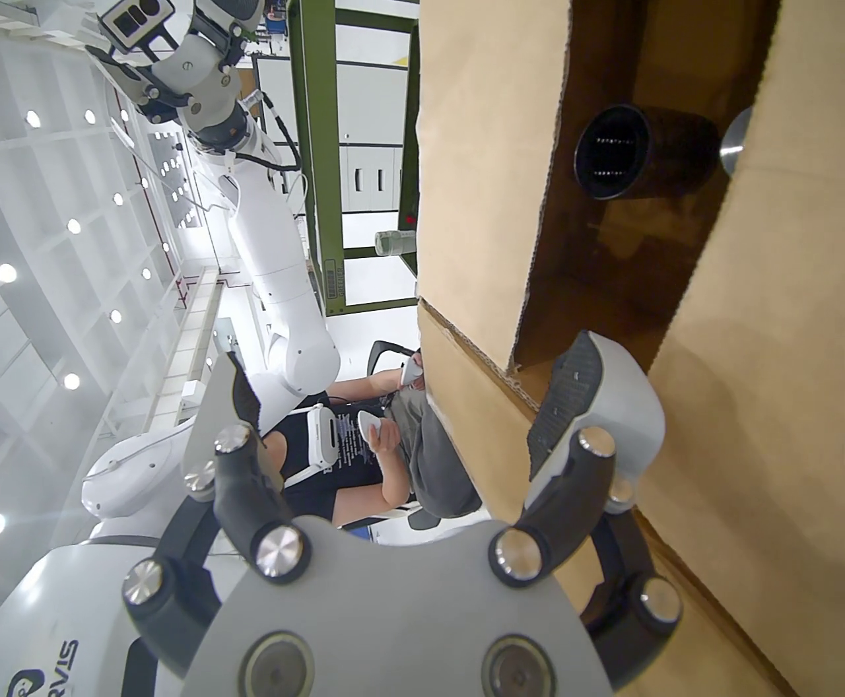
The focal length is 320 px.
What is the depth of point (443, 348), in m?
0.24
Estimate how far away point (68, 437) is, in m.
3.67
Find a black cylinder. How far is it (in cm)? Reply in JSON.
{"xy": [649, 148], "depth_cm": 15.3}
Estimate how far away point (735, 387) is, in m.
0.07
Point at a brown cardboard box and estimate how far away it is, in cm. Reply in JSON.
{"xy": [523, 262], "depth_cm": 14.0}
